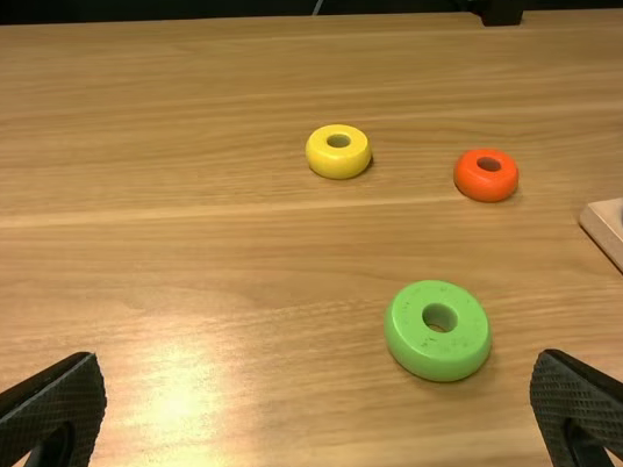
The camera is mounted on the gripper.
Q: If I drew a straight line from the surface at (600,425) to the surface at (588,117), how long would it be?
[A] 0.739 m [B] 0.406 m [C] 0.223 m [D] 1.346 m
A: B
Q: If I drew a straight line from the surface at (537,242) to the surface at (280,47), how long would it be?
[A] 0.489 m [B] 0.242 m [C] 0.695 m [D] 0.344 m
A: D
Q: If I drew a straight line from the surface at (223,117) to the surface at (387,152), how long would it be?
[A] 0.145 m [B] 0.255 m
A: A
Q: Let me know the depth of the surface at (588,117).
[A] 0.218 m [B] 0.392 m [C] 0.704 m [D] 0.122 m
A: B
